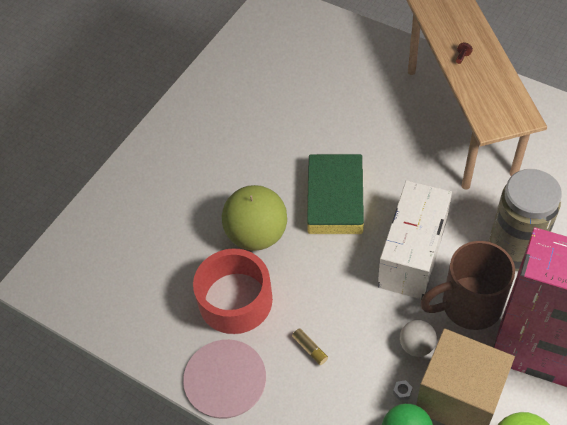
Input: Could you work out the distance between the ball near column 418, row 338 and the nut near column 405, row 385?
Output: about 5.8 centimeters
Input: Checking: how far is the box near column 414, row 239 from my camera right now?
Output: about 101.8 centimeters
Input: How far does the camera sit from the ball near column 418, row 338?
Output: about 98.2 centimeters
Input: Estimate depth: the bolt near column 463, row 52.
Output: about 108.7 centimeters
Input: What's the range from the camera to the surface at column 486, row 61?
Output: about 109.3 centimeters
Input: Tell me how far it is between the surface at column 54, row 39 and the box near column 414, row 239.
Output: about 149.7 centimeters
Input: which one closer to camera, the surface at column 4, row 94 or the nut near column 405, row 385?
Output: the nut near column 405, row 385
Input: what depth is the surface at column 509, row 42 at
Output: about 212.3 centimeters
